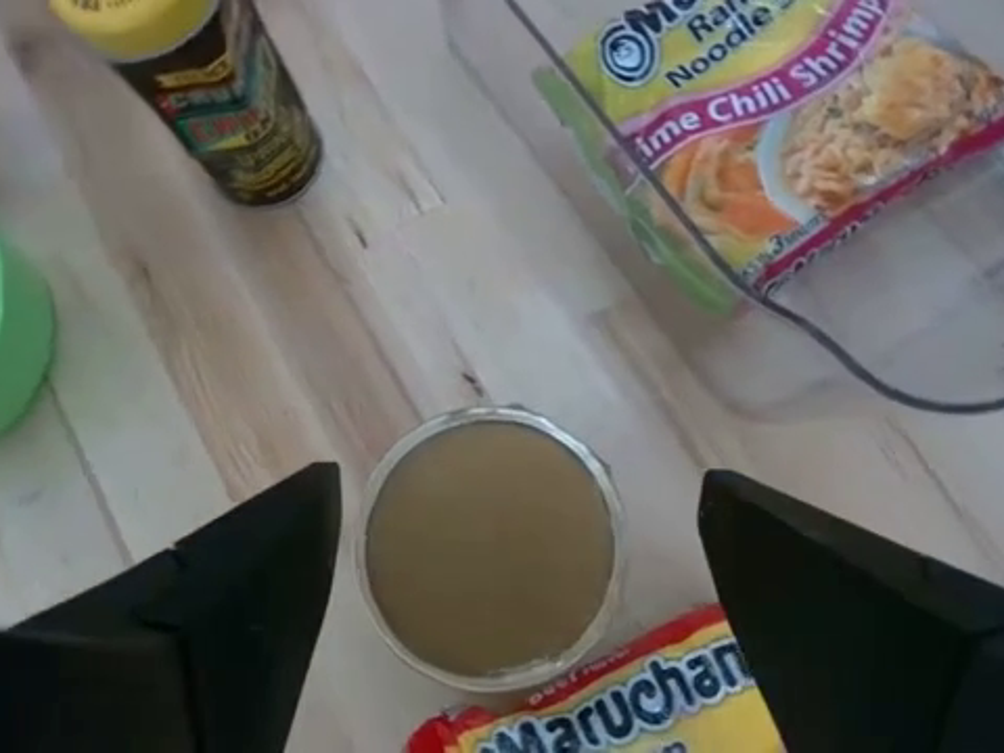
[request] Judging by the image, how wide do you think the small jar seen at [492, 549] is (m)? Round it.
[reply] 0.06m.
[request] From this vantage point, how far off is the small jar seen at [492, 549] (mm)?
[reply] 143mm.
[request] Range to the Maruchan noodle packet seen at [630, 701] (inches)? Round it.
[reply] 8in.
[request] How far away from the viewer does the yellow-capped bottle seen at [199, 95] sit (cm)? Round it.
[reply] 21cm.
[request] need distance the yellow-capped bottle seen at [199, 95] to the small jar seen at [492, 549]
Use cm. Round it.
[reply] 17cm.
